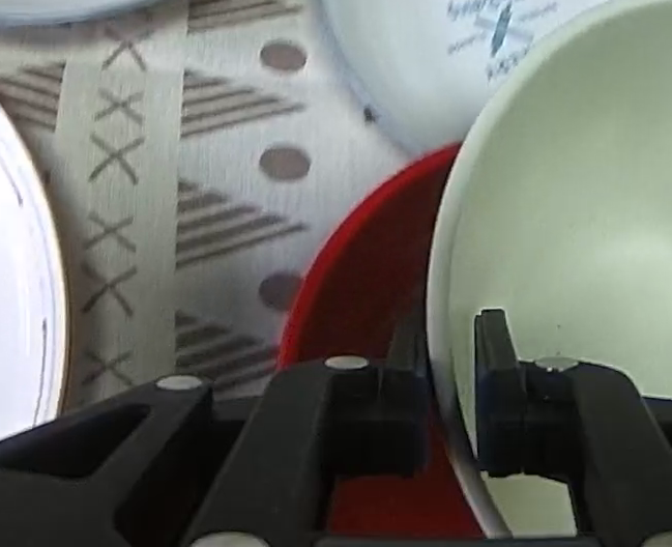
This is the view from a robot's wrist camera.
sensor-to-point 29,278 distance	23 cm.
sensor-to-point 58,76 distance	27 cm.
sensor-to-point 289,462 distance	8 cm.
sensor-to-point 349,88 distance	29 cm.
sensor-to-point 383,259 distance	20 cm.
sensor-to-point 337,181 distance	28 cm.
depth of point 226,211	27 cm.
